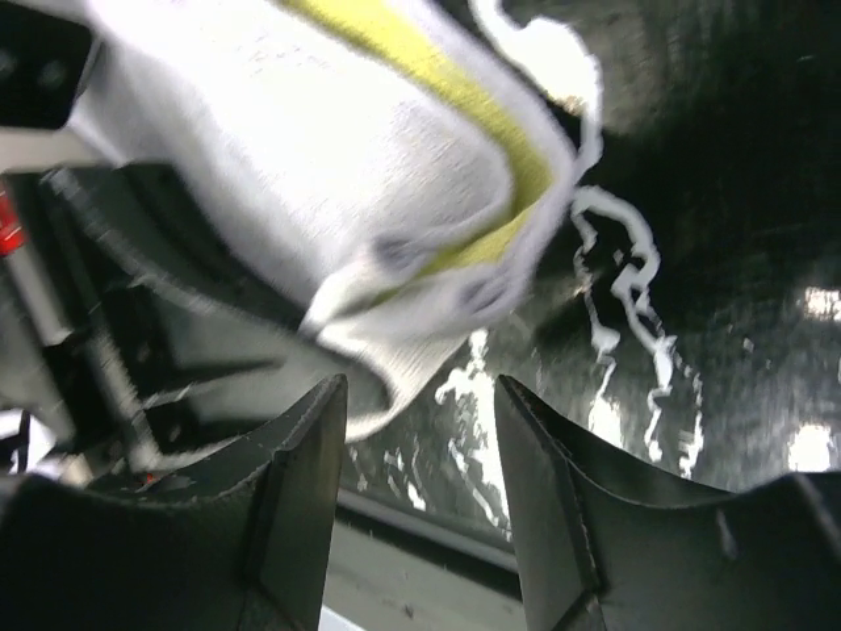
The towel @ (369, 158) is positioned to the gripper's left.
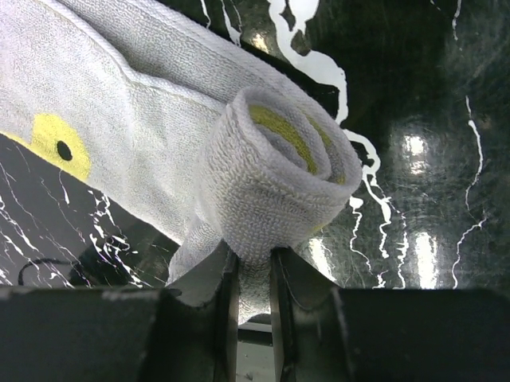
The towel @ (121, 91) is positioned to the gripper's left.
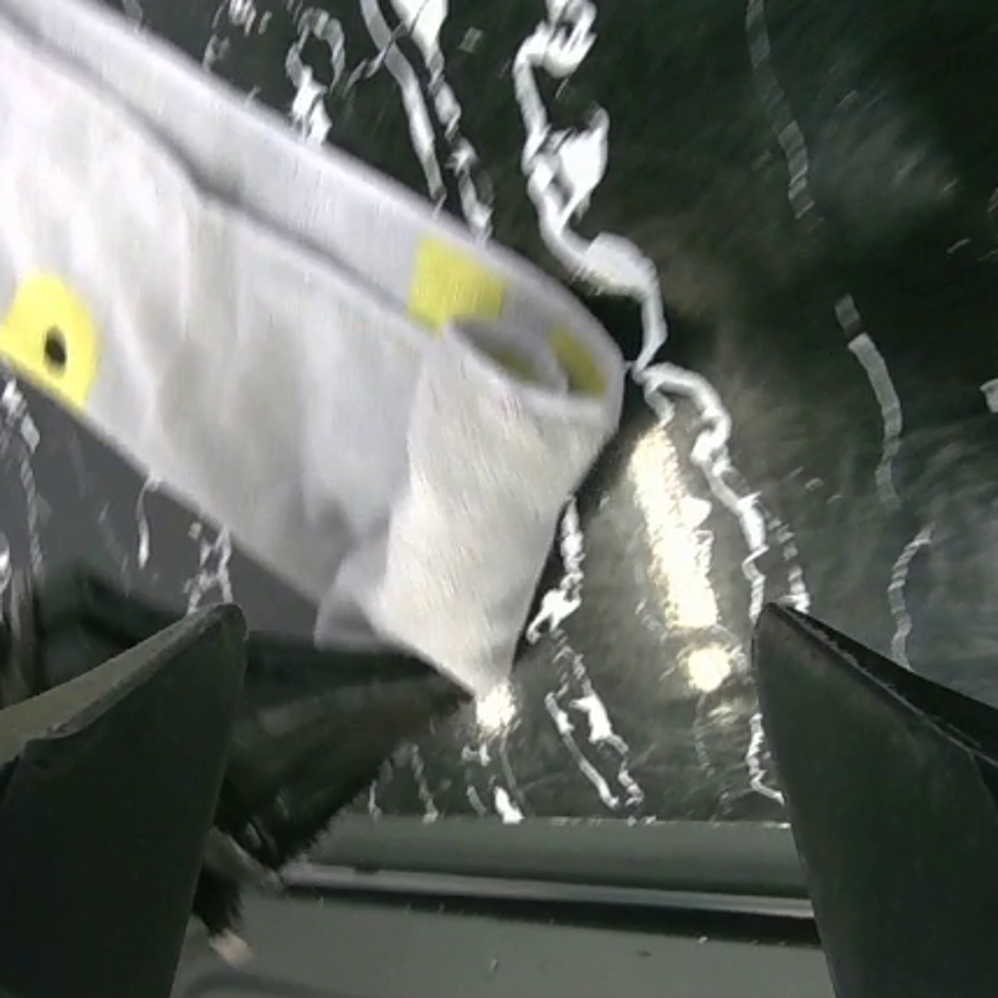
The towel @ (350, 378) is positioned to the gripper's left.
